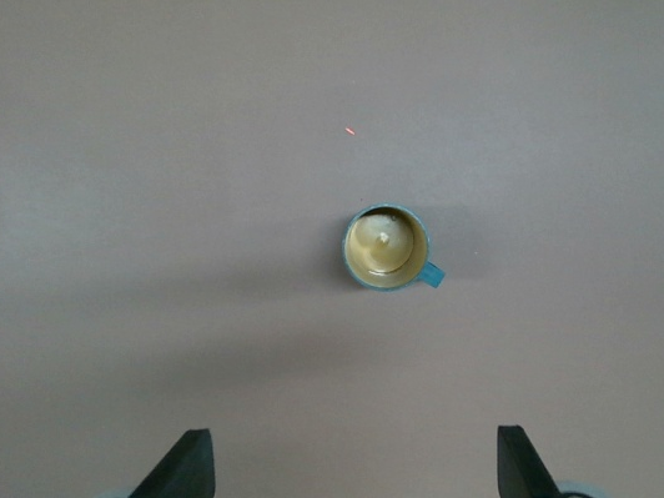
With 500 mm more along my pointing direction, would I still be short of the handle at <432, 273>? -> Nope.
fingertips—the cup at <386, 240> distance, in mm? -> 389 mm.
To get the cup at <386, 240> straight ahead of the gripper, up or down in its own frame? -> Up.
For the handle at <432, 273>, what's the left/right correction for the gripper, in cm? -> Right: 6 cm.
